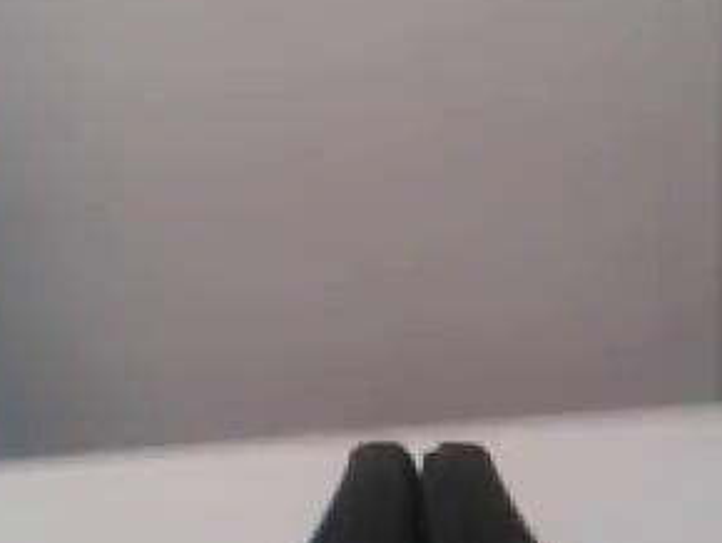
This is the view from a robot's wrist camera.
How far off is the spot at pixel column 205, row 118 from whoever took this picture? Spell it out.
ninety-eight centimetres

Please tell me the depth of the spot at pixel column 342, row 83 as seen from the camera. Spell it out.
ninety-six centimetres

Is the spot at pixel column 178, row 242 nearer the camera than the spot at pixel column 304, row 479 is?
no

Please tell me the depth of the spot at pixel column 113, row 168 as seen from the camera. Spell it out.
one hundred centimetres

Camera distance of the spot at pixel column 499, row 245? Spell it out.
one hundred one centimetres

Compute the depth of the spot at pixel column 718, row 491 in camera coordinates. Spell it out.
sixty-five centimetres

